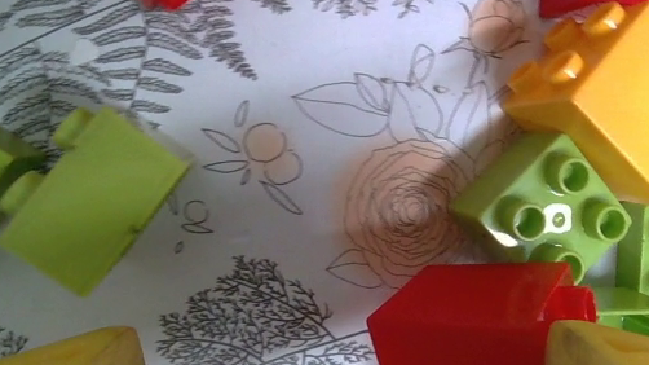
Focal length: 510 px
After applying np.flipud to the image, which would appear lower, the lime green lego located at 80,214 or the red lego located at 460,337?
the lime green lego
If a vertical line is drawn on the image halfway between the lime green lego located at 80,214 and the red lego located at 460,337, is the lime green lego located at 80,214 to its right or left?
left
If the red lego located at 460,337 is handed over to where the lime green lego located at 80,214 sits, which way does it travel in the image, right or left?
left
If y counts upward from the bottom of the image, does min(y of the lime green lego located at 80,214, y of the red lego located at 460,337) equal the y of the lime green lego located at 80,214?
no
